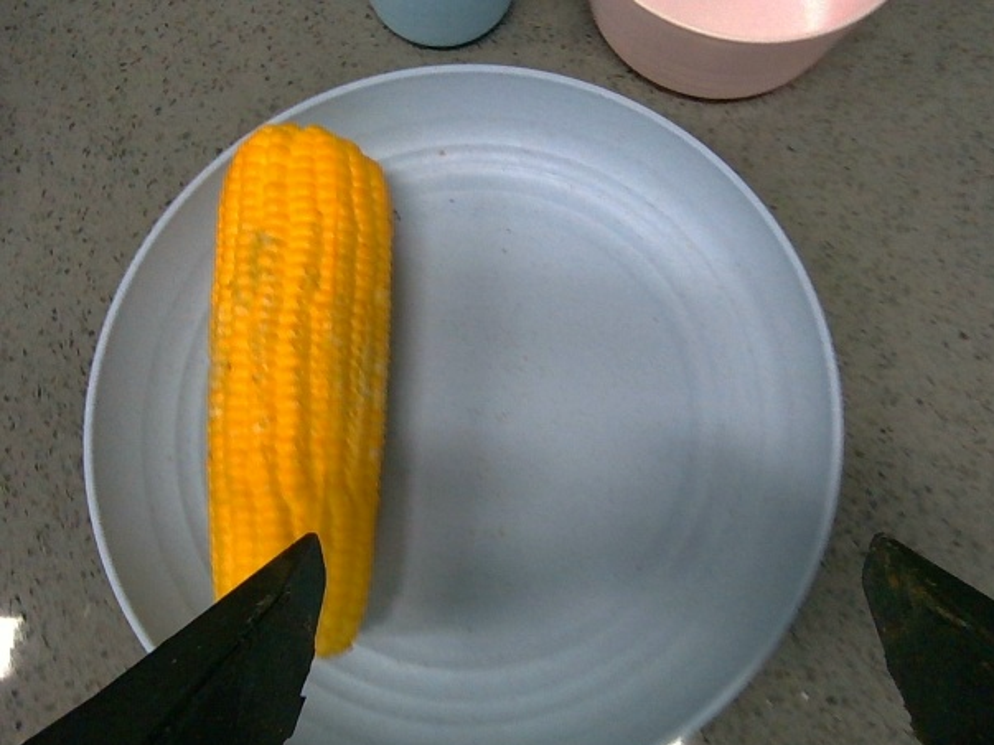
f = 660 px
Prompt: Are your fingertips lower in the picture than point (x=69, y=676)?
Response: no

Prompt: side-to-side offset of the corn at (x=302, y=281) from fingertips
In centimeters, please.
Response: 7.0 cm left

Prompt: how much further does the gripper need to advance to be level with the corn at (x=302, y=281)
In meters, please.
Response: 0.095 m

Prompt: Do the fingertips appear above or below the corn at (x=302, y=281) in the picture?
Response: below

